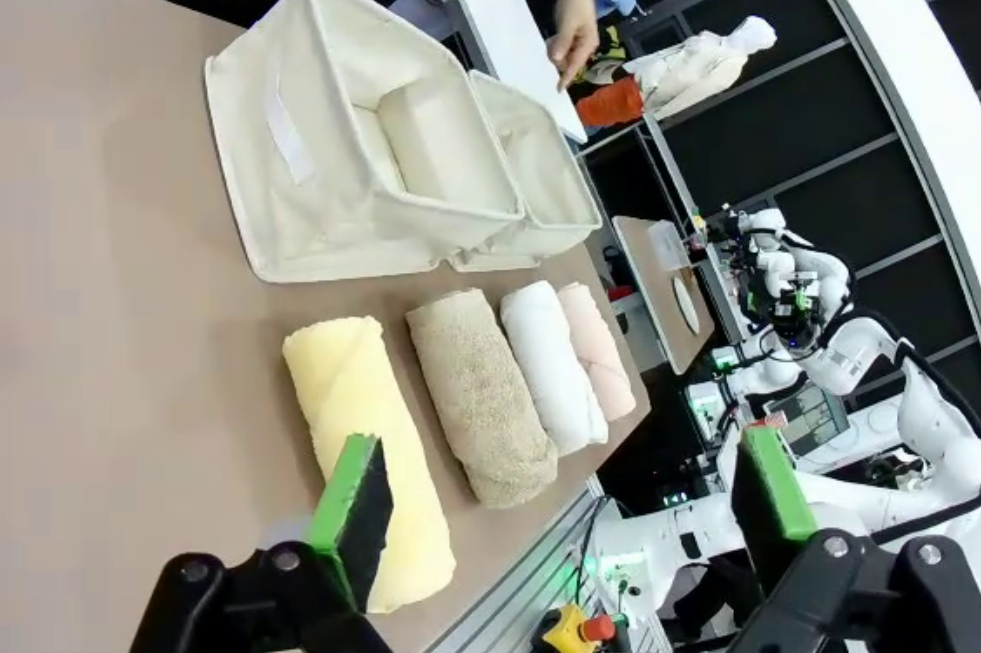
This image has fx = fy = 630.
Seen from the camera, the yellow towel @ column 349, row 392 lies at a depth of 0.417 m.
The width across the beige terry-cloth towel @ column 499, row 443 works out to 0.086 m.
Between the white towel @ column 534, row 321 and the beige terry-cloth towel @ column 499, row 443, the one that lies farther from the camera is the white towel.
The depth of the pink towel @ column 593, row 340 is 0.930 m.
